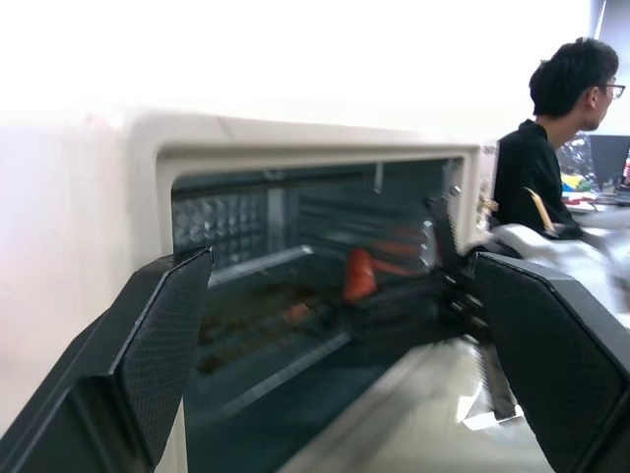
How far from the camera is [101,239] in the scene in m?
0.11

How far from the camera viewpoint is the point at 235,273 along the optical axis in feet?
1.36

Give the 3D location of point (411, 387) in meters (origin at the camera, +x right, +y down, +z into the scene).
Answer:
(0.085, 0.132, 0.339)

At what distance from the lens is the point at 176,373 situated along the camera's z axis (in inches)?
3.05

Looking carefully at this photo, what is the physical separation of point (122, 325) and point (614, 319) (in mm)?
84

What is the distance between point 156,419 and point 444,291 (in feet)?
0.61

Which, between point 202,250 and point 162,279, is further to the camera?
point 202,250

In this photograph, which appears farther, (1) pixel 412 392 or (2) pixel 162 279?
(1) pixel 412 392

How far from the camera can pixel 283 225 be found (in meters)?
0.48

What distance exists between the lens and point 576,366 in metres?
0.07

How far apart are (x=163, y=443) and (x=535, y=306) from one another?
78mm

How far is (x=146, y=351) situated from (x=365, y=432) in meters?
0.26

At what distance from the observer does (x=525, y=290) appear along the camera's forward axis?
0.08 metres

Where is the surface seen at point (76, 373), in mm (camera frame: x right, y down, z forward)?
(-35, 20, 57)

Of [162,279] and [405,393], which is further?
[405,393]

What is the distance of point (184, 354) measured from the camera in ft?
0.27

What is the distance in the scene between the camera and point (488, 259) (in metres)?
0.10

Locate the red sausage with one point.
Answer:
(360, 274)
